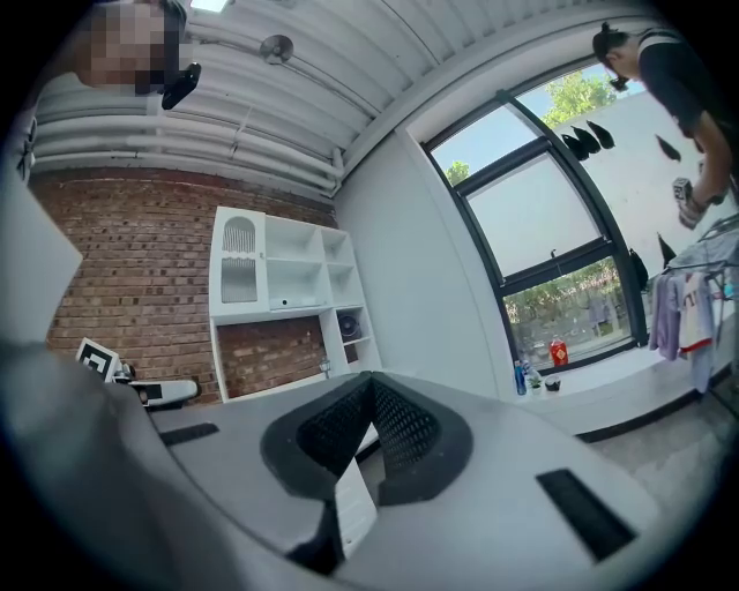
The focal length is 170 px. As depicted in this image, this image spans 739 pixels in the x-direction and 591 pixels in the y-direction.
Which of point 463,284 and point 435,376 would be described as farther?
point 435,376

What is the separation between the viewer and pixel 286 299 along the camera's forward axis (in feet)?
3.149

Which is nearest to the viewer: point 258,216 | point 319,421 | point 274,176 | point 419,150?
point 319,421

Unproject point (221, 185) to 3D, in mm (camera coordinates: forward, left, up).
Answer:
(1152, 1341, 941)

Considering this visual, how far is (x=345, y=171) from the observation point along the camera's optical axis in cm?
175.8

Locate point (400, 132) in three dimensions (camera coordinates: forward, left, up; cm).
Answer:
(130.7, -29.6, 148.9)

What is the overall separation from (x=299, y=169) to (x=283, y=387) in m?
1.849

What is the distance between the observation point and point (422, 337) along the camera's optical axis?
1182mm

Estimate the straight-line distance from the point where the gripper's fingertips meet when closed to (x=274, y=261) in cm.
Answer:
109.3

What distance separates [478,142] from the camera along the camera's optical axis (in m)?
1.116

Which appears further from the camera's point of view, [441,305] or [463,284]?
[441,305]

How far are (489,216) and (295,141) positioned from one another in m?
1.967

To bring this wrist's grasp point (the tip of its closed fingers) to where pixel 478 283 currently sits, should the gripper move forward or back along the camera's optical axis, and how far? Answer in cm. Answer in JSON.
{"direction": "forward", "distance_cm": 83.6}

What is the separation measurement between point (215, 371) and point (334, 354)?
30.95 inches

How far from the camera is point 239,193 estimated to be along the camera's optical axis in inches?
49.92

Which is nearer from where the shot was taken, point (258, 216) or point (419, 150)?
point (258, 216)

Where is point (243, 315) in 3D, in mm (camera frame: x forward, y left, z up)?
(796, 664, -143)

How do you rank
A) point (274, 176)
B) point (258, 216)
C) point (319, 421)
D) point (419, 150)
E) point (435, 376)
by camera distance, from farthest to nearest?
point (274, 176) → point (419, 150) → point (435, 376) → point (258, 216) → point (319, 421)

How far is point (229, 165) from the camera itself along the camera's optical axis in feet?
3.508

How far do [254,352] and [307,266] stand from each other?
703 mm

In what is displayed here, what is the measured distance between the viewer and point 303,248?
142.7cm

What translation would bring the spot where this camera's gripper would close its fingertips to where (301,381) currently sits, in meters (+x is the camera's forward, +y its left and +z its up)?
(0.964, 0.454, -0.587)

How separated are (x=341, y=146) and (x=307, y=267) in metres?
1.530

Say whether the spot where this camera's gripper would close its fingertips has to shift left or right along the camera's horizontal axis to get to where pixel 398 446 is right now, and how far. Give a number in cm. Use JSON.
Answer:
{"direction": "right", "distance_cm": 2.3}

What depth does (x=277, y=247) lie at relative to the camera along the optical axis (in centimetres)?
127.1

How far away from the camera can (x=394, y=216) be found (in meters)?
1.377

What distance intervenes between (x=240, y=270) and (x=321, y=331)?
31.16 inches
